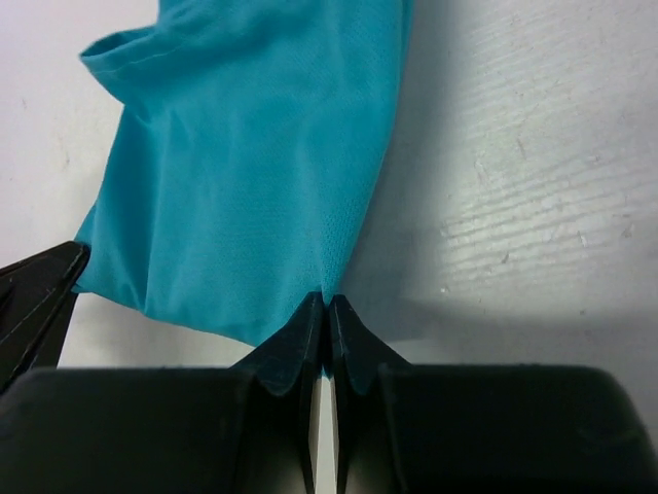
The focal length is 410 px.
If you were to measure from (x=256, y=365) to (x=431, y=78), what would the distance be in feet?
0.429

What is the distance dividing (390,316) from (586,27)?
12.1cm

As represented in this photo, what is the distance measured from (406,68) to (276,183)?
0.239 ft

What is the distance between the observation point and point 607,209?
12.4 centimetres

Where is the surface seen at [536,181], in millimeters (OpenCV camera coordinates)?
(71, -22, 136)

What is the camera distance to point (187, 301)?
19.9 cm

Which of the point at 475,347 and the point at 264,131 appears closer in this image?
the point at 475,347

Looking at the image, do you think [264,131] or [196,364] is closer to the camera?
[264,131]

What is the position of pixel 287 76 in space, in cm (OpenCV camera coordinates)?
(-1.8, -7.6, 18.2)

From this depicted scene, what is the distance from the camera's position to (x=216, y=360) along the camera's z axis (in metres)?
0.238

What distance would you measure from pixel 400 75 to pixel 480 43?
3.1cm

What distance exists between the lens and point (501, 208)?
0.143 m

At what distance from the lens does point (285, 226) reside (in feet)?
0.579

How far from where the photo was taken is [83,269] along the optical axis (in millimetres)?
221

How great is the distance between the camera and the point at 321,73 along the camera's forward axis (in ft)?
0.559

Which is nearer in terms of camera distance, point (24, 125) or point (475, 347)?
point (475, 347)

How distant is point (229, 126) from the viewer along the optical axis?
0.199 metres
